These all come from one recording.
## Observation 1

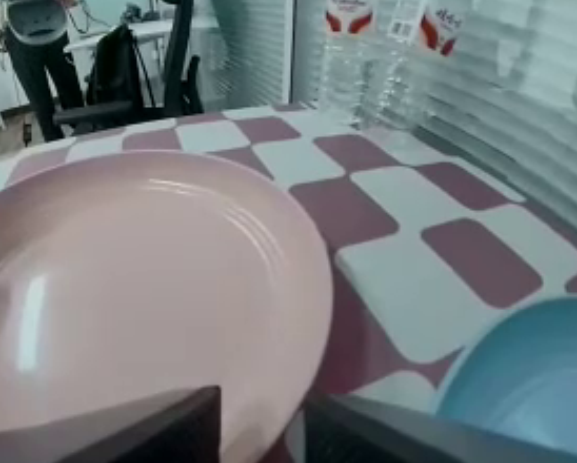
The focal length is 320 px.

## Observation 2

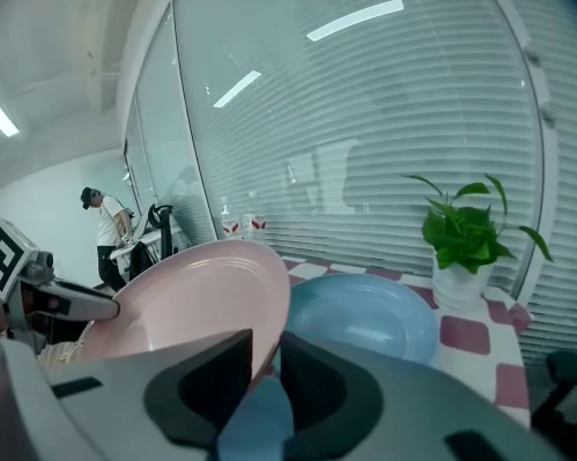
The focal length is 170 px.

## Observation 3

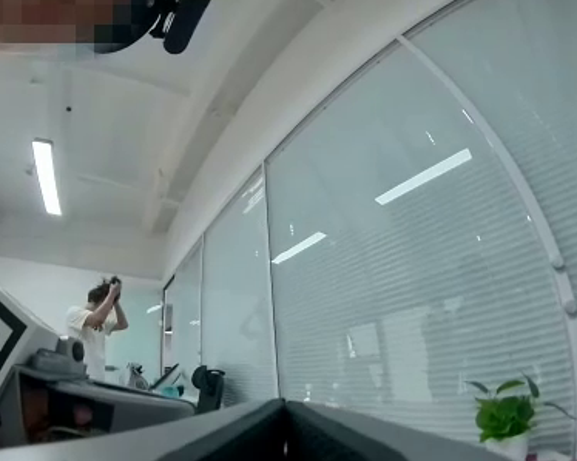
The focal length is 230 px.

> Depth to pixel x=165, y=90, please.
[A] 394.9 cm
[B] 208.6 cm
[B]
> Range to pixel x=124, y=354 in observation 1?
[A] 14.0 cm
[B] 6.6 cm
[A]
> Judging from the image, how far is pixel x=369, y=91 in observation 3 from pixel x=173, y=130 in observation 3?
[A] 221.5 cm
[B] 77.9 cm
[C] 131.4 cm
[A]
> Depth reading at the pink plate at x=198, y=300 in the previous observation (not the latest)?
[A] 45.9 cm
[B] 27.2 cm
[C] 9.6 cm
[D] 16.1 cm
[D]
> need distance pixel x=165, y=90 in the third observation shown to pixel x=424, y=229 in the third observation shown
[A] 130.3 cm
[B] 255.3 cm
[B]
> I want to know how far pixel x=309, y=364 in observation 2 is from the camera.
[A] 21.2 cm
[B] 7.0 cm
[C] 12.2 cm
[B]
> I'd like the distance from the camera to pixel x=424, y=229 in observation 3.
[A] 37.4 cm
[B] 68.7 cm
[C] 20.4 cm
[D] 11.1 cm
[B]
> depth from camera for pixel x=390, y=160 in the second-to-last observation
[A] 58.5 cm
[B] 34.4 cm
[B]
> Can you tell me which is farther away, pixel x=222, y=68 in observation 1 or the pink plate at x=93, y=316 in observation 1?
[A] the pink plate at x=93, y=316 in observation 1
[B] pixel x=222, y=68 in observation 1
[B]
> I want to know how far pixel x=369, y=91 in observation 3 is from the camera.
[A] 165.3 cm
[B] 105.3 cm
[B]
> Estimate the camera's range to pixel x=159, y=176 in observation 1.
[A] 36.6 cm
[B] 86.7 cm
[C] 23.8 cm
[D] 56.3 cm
[C]
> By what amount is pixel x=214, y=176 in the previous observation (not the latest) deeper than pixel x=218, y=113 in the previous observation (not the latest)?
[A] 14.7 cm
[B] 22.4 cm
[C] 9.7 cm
[A]
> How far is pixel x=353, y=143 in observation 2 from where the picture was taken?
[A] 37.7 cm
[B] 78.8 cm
[A]
